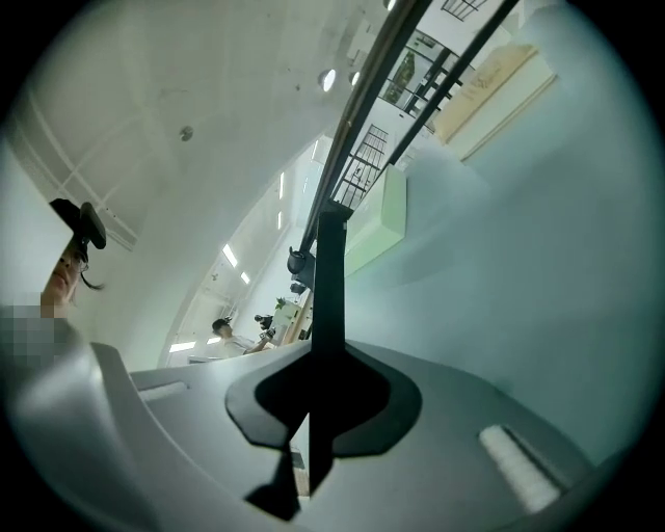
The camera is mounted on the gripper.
Checking: how far is the spot at pixel (454, 343) from my camera right now? Round it.
5 inches

How much further from the lens than the spot at pixel (325, 243) is the spot at pixel (303, 142)? Round it.
121 inches

The spot at pixel (323, 202) vs the spot at pixel (397, 180): how much deeper into the scene is the first? Round it.
17 inches

Could you estimate how far the spot at pixel (404, 342) is from the camera? Round it.
7 inches

Estimate depth: the spot at pixel (347, 289). Round it.
21 inches

